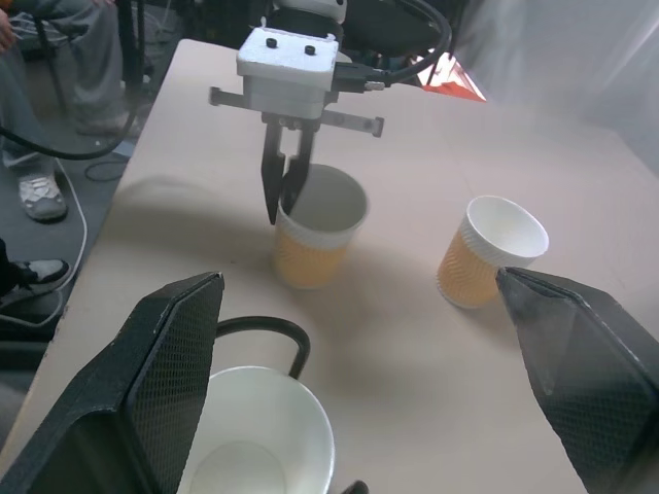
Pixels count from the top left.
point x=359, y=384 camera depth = 28.6 cm
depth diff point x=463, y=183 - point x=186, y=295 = 41.9 cm
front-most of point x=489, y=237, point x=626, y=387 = Point x=626, y=387
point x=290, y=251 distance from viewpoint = 30.2 cm
